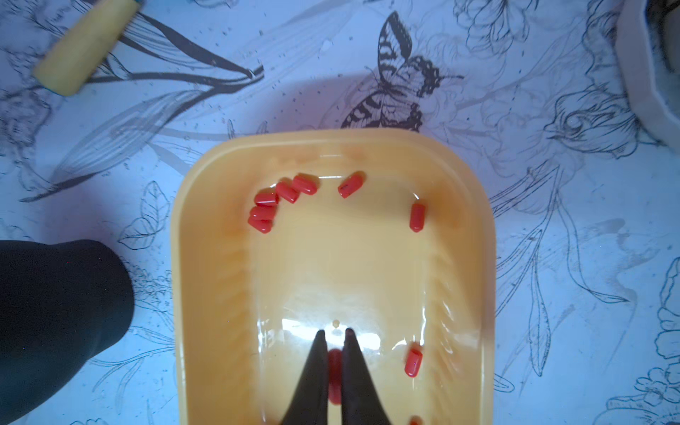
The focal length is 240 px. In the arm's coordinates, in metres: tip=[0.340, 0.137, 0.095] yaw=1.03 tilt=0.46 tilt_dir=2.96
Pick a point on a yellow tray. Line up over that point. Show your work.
Yellow tray: at (331, 264)
Going straight down, the gripper lands at: (355, 275)
Gap right in the image ~ -0.018 m
Gap up in the image ~ 0.007 m
Image right, in the arm's axes = (cos(yaw), sin(yaw)) = (cos(1.03), sin(1.03)) = (0.515, 0.857)
Image up, in the arm's axes = (-sin(yaw), cos(yaw)) = (-0.857, 0.515)
Move = gap right * image right + gap up * image up = -0.018 * (0.515, 0.857) + 0.007 * (-0.857, 0.515) = (-0.015, -0.012) m
Goal = tip + move = (0.340, 0.137) + (-0.015, -0.012) = (0.325, 0.125) m
Length of the move = sqrt((-0.015)**2 + (-0.012)**2) = 0.019 m
Already lined up (within 0.02 m)? 0.019 < 0.02, so yes
